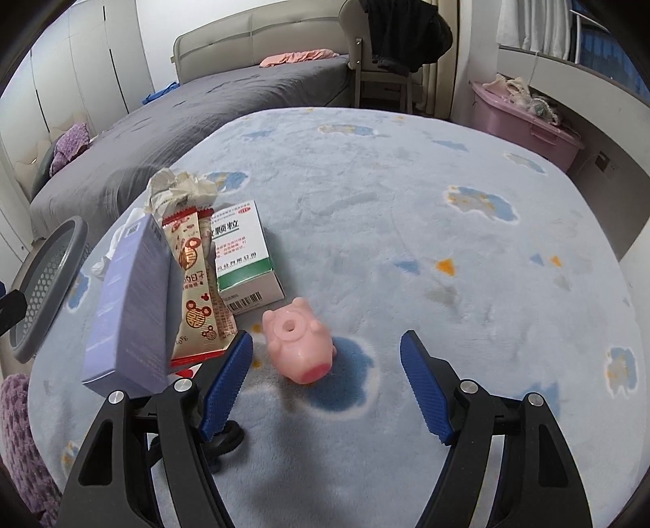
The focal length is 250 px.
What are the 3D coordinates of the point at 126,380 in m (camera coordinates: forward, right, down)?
(0.080, -0.092, 0.048)

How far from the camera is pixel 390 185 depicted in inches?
9.17

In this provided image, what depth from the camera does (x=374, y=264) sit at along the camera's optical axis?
0.175 meters

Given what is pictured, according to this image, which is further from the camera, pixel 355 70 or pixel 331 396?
pixel 355 70

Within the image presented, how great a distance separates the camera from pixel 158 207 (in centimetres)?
19.4

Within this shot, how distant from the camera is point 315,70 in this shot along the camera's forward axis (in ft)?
2.811

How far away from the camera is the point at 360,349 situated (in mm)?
139

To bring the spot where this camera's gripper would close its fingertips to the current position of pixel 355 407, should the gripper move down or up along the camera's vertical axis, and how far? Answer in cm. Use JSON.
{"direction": "down", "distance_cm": 3.3}

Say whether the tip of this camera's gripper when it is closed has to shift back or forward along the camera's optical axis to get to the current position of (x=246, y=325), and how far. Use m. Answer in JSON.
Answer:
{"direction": "forward", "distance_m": 0.023}

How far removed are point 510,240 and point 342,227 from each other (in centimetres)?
15.7

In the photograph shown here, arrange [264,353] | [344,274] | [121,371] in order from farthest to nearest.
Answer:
1. [344,274]
2. [264,353]
3. [121,371]

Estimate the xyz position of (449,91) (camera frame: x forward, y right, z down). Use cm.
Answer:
(128.2, 89.8, -135.9)

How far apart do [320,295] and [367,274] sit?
0.035 metres

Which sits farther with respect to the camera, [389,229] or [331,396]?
[389,229]

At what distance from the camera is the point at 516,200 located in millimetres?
219

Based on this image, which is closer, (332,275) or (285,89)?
(332,275)

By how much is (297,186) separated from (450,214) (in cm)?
15.2

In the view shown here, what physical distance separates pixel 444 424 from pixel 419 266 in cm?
12.7

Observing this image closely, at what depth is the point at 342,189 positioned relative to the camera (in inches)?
9.15

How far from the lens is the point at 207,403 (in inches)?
2.60

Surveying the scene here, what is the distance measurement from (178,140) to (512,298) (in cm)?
53.4

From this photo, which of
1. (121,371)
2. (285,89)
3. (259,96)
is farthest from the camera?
(285,89)

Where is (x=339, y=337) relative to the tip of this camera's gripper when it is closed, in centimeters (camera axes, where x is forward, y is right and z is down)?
(1.5, 0.6, -0.1)

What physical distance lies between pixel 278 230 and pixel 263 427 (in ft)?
0.487

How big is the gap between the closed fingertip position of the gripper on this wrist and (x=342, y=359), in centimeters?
1.5

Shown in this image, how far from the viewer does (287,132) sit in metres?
0.340

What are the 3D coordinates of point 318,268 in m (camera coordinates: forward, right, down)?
(0.176, -0.006, -0.006)
